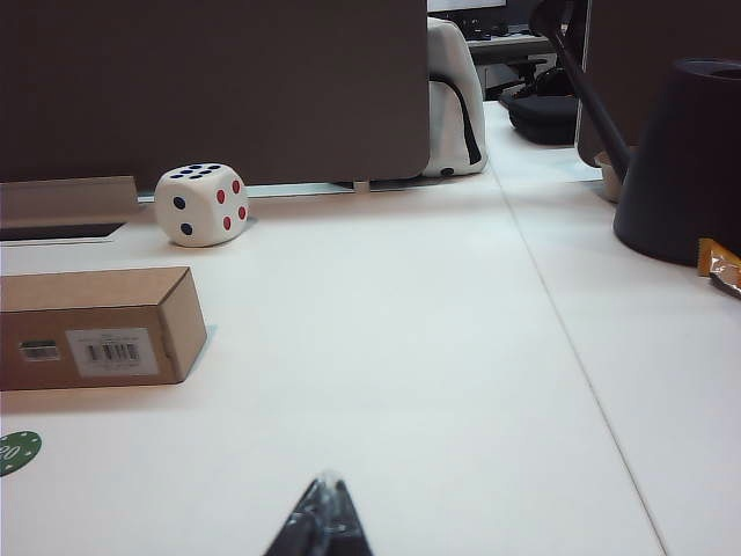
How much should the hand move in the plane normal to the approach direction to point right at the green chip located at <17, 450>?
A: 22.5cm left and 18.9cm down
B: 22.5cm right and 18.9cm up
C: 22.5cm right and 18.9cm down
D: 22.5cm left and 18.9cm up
A: 22.5cm left and 18.9cm down
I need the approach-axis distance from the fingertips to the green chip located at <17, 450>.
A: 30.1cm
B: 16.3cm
B: 16.3cm
